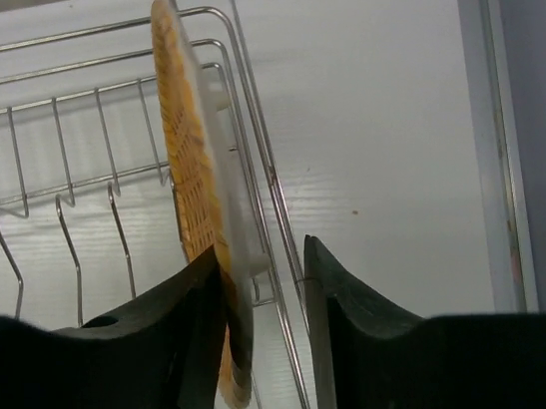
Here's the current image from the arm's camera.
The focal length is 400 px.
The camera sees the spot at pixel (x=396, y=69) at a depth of 31 centimeters.
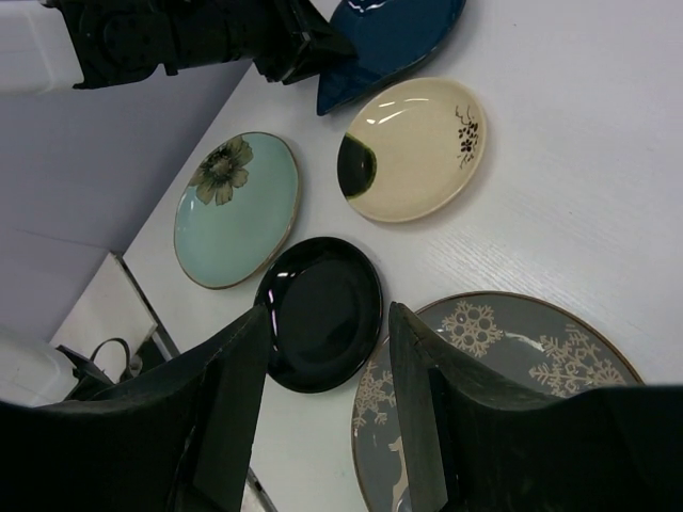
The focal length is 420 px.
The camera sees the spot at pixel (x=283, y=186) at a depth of 48 centimeters.
